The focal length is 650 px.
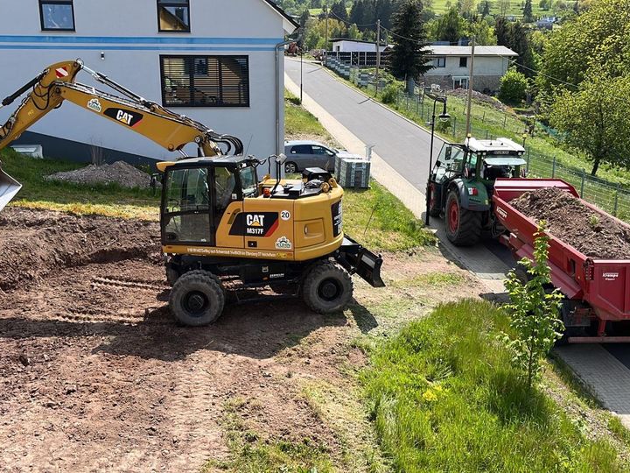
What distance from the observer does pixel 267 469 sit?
628 cm

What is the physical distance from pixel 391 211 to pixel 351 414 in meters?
10.7

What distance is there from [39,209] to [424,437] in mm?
9699

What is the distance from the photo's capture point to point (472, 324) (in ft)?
33.7

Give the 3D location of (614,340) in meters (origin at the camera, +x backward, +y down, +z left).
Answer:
(-10.03, 1.59, -4.61)

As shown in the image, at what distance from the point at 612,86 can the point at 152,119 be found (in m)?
21.4

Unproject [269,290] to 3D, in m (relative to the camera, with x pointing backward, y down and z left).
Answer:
(-11.22, 0.94, 0.80)

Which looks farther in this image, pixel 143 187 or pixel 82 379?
pixel 143 187

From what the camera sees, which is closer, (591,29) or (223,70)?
(223,70)

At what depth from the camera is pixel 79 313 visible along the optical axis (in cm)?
1002

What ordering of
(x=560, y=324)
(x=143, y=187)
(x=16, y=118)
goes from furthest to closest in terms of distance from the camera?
(x=143, y=187) → (x=16, y=118) → (x=560, y=324)

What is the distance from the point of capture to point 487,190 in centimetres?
1536

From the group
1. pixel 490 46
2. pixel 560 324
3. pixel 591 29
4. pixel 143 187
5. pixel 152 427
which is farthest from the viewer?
pixel 490 46

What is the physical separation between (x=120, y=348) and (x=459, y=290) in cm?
677

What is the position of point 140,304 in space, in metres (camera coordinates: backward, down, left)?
(-10.61, 1.12, 2.89)

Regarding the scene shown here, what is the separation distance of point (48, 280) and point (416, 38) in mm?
48365

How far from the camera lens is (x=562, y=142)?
31015 millimetres

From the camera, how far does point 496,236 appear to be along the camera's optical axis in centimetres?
1531

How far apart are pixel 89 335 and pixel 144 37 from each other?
12338 millimetres

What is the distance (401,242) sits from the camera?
15.4 metres

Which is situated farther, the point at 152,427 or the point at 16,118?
the point at 16,118

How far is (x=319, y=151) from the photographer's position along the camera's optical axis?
23212 mm

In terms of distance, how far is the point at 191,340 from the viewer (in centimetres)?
919
